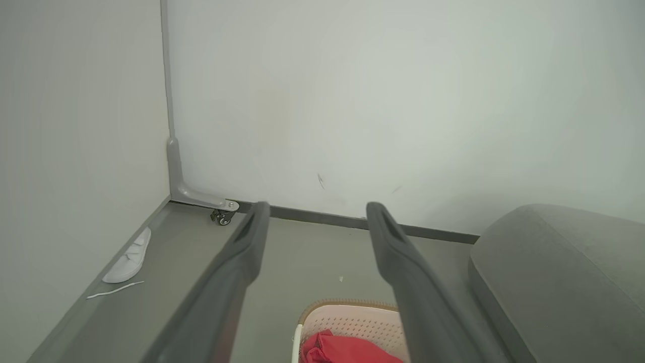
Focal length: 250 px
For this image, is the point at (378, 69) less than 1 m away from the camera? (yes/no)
Yes
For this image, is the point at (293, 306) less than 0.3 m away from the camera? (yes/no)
No
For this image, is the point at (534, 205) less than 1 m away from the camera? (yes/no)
Yes
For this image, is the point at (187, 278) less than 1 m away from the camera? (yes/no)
Yes
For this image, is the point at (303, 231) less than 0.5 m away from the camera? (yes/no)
No
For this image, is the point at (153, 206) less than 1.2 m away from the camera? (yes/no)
Yes
